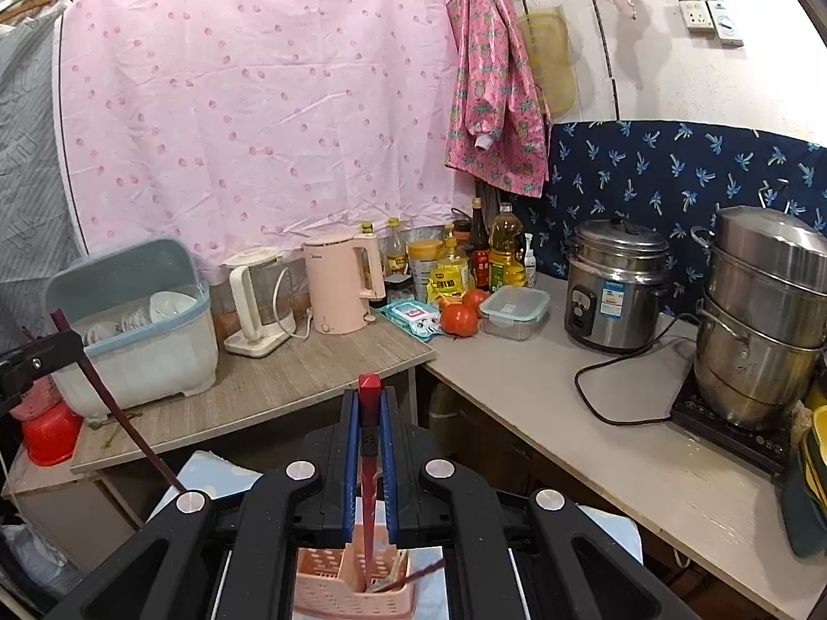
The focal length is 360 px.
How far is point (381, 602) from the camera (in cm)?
26.8
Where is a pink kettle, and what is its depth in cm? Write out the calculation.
Position in the image: (340, 296)
Edges: (339, 234), (352, 330)
Apparent span = √((352 − 339)² + (330 − 234)²) = 97 px
Actual span ≈ 23.6 cm
Depth = focal length × actual span ÷ apparent span = 360 × 23.6 ÷ 97 = 87.6 cm
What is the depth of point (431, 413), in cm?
94.9
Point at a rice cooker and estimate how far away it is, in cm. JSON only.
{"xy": [618, 260], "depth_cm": 58.7}
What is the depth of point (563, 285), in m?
1.048
